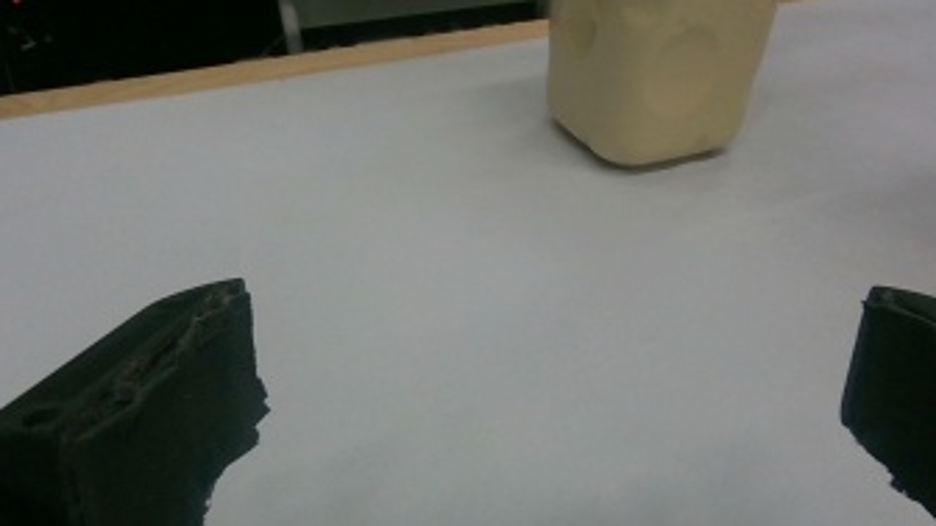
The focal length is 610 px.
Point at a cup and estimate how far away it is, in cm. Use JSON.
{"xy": [661, 57], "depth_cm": 25.2}
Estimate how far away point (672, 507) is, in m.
0.16
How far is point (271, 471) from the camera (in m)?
0.17
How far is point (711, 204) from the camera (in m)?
0.27
